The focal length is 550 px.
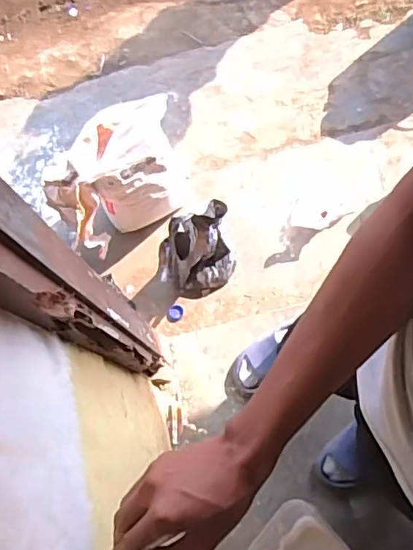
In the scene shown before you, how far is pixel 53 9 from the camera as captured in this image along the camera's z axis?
1.863m

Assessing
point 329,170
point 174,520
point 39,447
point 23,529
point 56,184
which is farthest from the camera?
point 329,170

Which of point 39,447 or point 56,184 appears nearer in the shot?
point 39,447

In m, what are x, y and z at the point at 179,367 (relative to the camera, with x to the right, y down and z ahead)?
(-0.070, 0.238, 1.433)

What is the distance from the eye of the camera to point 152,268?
5.180 feet

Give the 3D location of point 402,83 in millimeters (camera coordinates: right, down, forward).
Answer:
(591, -578, 1648)

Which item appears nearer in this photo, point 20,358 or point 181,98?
point 20,358

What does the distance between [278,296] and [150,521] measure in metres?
1.098

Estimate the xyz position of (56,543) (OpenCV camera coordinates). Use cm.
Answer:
(-14.9, 26.6, 55.8)

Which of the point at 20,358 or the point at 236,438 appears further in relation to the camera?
the point at 20,358

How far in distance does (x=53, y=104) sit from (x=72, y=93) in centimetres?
7.0

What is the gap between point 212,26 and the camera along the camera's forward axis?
174.5cm

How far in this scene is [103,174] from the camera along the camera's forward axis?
4.372 feet

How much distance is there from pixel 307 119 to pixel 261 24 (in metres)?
0.388

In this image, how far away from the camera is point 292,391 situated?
0.438 meters

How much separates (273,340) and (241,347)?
0.108m

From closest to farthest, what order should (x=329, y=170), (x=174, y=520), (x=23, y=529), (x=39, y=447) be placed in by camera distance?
(x=174, y=520) < (x=23, y=529) < (x=39, y=447) < (x=329, y=170)

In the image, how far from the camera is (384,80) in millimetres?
1659

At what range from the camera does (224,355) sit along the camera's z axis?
1443 mm

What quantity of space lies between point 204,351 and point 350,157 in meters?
0.722

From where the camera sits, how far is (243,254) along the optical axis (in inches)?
60.98

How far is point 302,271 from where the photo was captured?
1.527 metres

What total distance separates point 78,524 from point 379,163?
4.368 feet
